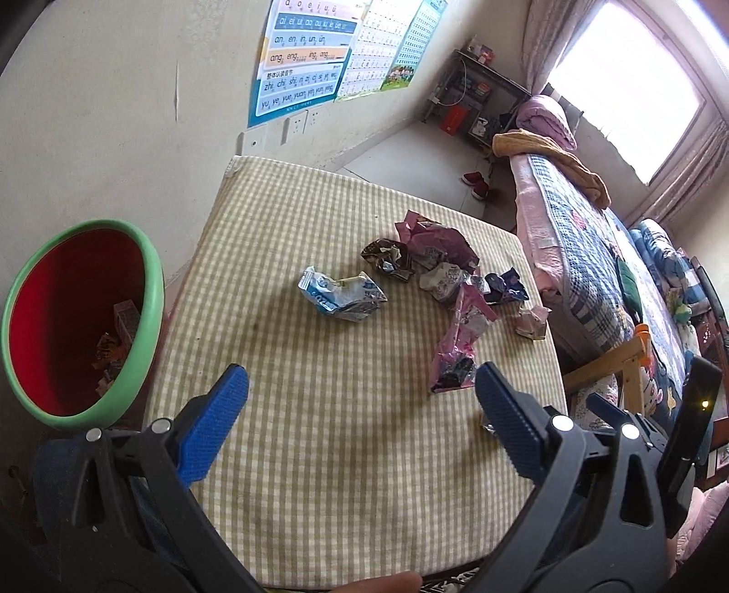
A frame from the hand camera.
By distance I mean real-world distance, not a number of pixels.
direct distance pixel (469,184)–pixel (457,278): 1490 mm
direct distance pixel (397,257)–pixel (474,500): 288 mm
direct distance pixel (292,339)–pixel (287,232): 139 mm
